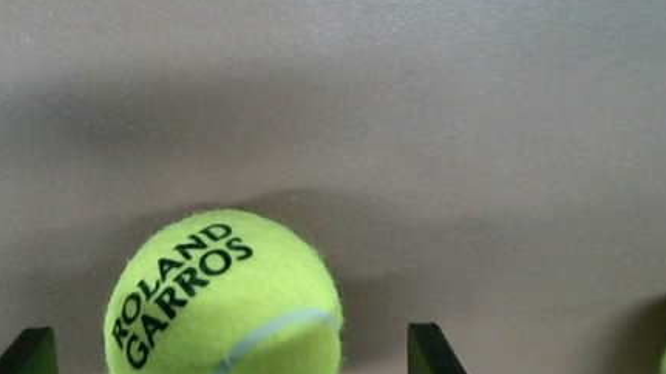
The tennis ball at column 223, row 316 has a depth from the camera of 14 centimetres.
